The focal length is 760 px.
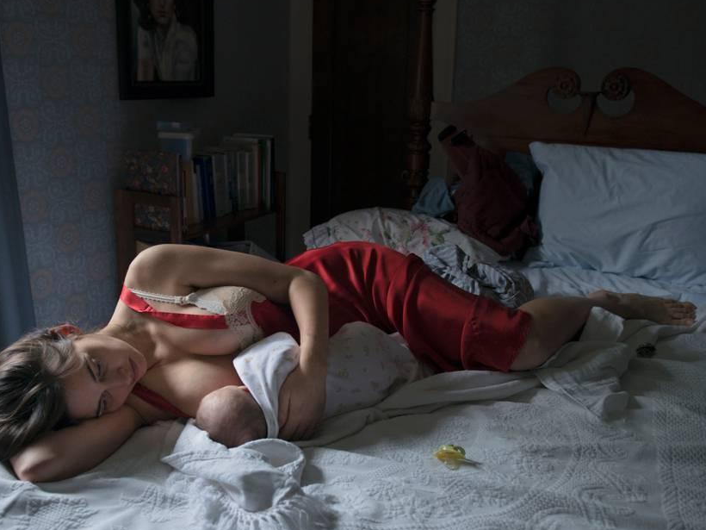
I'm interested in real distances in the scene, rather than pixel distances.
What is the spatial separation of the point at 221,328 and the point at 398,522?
62 cm

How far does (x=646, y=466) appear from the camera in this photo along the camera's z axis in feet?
4.65

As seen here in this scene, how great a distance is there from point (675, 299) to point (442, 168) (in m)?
1.41

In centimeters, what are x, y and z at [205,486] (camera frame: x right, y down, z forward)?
(-26, 39, 130)

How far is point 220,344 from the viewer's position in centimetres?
165

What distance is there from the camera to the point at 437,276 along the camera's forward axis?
6.46 feet

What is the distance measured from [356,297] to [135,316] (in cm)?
57

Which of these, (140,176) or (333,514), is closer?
(333,514)

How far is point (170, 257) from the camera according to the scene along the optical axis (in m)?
1.71

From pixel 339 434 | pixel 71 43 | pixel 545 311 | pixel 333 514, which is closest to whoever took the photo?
pixel 333 514

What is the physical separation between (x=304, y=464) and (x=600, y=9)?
2.44 metres

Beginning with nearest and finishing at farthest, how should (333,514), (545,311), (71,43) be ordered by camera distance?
(333,514), (545,311), (71,43)

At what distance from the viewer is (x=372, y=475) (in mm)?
1376

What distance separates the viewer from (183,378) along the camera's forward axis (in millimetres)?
1581

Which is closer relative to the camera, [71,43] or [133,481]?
[133,481]

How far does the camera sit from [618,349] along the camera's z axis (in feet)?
5.92

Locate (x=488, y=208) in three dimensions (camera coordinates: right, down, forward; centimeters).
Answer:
(47, -19, 265)

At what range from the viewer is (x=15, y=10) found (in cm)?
234

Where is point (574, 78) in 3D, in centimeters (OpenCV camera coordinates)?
(78, -66, 276)

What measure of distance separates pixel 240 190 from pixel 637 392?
1829 millimetres

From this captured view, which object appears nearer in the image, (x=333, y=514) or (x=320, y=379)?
(x=333, y=514)

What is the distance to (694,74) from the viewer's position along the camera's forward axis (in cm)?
302

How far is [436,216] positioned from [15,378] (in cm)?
180
